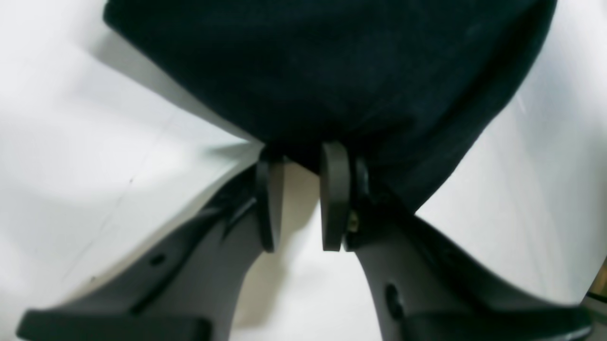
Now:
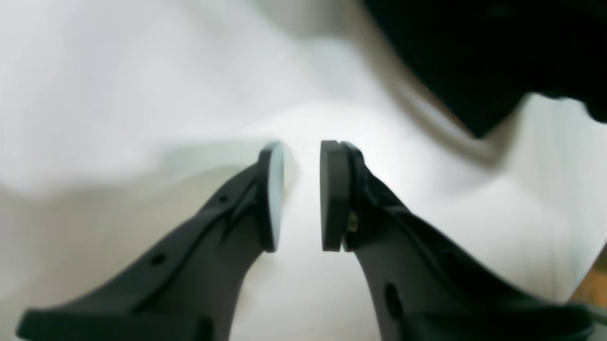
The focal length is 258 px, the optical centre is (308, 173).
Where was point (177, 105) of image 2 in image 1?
[13, 269]
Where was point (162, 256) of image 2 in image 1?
on the gripper
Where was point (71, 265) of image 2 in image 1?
out of view
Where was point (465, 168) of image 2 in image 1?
hidden
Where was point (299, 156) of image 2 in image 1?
hidden
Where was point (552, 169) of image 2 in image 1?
[534, 192]
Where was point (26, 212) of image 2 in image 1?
out of view
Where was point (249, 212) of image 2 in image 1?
on the gripper
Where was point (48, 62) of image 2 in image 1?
out of view
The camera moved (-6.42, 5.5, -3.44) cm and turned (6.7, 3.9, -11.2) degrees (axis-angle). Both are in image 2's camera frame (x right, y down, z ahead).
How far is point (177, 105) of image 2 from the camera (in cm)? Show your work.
Match in image 1: (13, 269)
Lens distortion: too large to triangulate
Depth ≈ 11.8 cm
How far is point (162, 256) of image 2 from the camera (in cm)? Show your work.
Match in image 1: it moves with the camera, so can't triangulate
Depth ≈ 6.1 cm
